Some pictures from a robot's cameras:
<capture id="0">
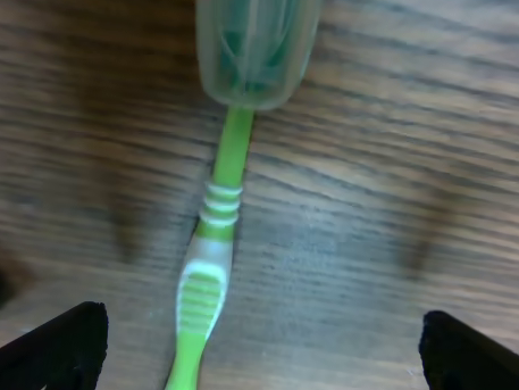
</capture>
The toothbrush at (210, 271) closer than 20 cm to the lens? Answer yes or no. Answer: yes
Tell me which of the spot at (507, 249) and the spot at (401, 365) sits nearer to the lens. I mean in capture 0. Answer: The spot at (507, 249), I think.
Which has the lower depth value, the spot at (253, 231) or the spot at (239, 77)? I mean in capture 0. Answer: The spot at (239, 77) is closer to the camera.
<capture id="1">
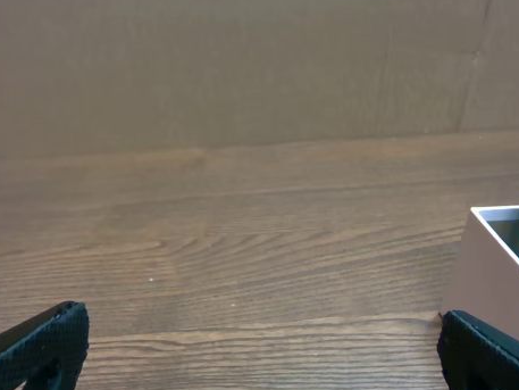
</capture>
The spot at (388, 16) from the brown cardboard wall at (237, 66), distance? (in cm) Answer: Somewhere around 22.9 cm.
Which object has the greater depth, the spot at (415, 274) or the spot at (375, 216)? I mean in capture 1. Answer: The spot at (375, 216) is the farther one.
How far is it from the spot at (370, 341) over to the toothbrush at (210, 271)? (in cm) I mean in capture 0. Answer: Roughly 6.2 cm in a straight line.
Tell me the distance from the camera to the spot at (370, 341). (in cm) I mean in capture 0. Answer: Around 11.7 cm.
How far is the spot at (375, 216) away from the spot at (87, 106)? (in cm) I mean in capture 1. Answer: It's about 45.3 cm.
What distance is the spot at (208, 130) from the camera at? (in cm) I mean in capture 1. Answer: The camera is 59.7 cm from the spot at (208, 130).
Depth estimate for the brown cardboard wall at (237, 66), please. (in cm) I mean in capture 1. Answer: Somewhere near 54.8 cm.
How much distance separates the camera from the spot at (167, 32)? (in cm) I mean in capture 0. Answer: 7.3 cm, roughly.
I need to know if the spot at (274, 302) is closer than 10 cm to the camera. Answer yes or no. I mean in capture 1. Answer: no
